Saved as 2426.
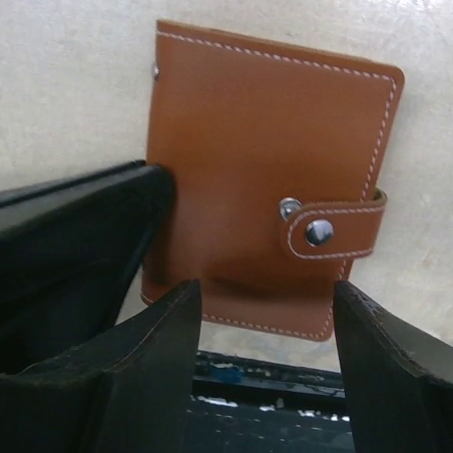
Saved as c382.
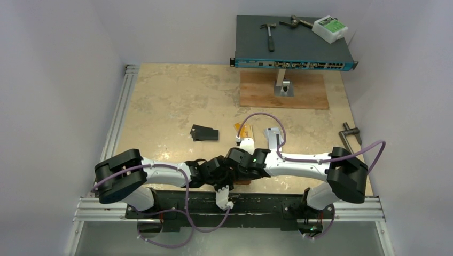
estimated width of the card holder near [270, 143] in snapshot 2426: 7.7 cm
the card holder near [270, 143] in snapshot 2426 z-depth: 14.3 cm
